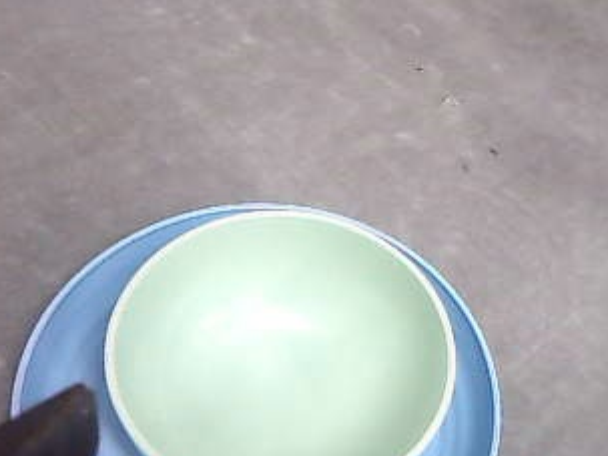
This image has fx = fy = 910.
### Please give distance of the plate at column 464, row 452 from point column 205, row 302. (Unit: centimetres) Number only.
13.1

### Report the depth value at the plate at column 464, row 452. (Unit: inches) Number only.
14.9

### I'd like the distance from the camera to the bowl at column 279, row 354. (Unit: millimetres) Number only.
423

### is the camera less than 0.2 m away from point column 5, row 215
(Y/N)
N.

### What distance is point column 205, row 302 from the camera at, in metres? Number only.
0.416

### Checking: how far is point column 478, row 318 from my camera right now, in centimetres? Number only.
45.8

